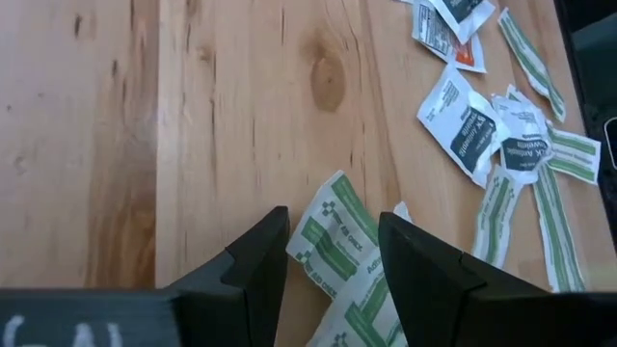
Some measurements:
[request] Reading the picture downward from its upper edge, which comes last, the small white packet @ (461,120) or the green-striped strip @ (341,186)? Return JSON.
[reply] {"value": "the green-striped strip"}
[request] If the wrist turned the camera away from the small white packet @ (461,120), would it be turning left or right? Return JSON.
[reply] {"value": "left"}
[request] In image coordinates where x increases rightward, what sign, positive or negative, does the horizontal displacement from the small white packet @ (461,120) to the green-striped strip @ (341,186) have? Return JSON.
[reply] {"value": "negative"}
